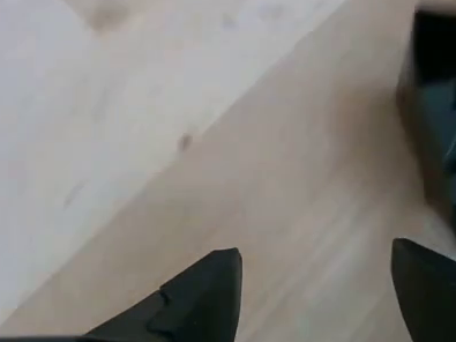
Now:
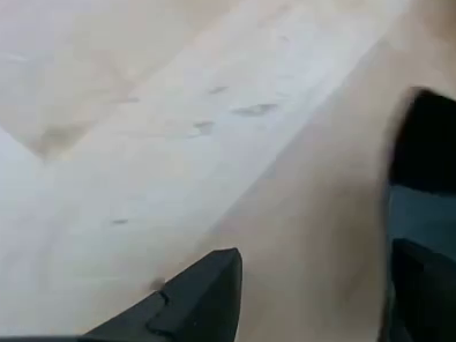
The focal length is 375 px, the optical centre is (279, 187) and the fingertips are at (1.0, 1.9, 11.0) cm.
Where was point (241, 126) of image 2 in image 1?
[261, 25]
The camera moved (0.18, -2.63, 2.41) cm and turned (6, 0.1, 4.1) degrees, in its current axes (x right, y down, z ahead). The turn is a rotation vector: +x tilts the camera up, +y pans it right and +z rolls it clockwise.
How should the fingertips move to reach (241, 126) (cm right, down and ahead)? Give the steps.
Same point in image 1: (261, 25)
Lens distortion: small
Without the rotation = (261, 25) rotated by (-6, -0.1, -4.1) degrees = (251, 71)
Parallax in y = 71 − 126 = -55 px
Pixels from centre = 71 − 187 = -116 px
Depth = (focal length × move down − pixels from centre × move ahead) / parallax = (375 × (-2.63) − (-116) × 2.41) / (-55) = (-986.25 − (-279.56)) / (-55) = -706.69 / (-55) = 12.8 cm
Right of the camera = (x − centre x) × depth / focal length = (241 − 279) × 12.8 / 375 = -1.3 cm
Down from the camera = (y − centre y) × depth / focal length = (126 − 187) × 12.8 / 375 = -2.1 cm
From the fingertips = (right, down, depth) − fingertips = (-1.3, -2.1, 12.8) − (1.0, 1.9, 11.0) = (-2.3, -4.0, 1.8) cm
Between the fingers? no
